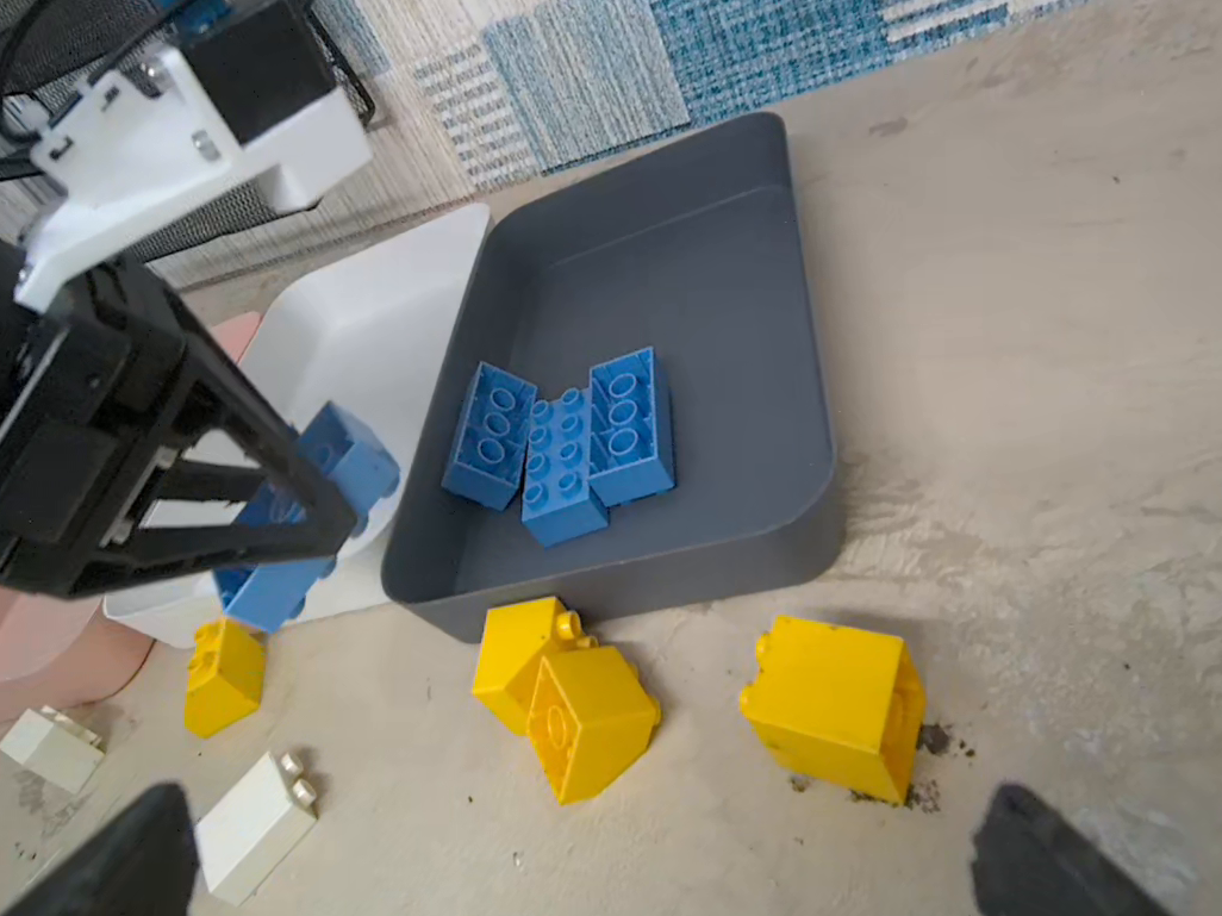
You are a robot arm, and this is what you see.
A vertical partition drawn in the image halfway between the yellow brick at (835,700) and the white lego at (49,745) splits the picture in two. Which part holds the white lego at (49,745): right or left? Answer: Left
Turn the photo upside down with a half-turn. Is the blue brick at (629,458) then to the right or left of the white lego at (49,745)? Answer: Left
Of the yellow brick at (835,700) or the blue brick at (629,458), which would a left-moving sweep hit last? Answer: The blue brick
Sweeping your gaze down the frame from its upper edge, which would you notice first, the blue brick at (629,458) or the white lego at (49,745)? Answer: The blue brick
Subtracting the camera distance of the blue brick at (629,458) from that of the yellow brick at (835,700), is the result positive or negative? Answer: Negative
